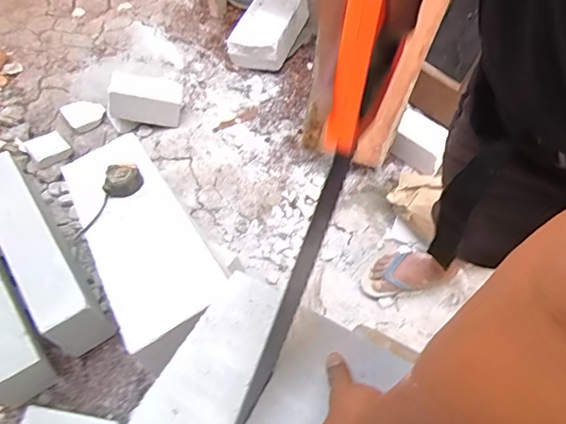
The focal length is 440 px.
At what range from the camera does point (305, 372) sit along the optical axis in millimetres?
443

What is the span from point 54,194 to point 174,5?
96.1 cm

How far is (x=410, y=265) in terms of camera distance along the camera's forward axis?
46.00 inches

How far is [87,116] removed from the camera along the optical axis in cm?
143.7

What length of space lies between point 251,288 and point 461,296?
884 mm

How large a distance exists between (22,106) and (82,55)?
1.012ft

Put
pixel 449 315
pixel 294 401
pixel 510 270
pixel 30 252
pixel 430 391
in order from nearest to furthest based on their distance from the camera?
pixel 510 270 < pixel 430 391 < pixel 294 401 < pixel 30 252 < pixel 449 315

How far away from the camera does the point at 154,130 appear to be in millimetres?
1387

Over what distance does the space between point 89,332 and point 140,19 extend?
126.2 cm

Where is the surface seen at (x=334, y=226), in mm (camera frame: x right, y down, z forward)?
(154, 42, 1299)

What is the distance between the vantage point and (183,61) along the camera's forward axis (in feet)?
5.14

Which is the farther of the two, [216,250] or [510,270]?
[216,250]

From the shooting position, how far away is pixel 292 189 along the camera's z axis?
1.37 metres

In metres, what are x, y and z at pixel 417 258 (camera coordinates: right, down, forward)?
(0.360, 0.126, 1.170)

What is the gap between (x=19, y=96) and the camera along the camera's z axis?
4.858ft

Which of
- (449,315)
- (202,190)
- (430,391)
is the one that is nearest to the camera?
(430,391)

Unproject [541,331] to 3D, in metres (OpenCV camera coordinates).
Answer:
(0.089, 0.041, 0.149)

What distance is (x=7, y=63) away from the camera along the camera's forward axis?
1568 mm

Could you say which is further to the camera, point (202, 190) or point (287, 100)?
point (287, 100)

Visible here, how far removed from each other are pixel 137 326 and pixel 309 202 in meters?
0.72

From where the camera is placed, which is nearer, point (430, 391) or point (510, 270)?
point (510, 270)

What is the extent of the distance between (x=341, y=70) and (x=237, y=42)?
1362mm

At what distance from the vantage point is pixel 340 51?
0.30m
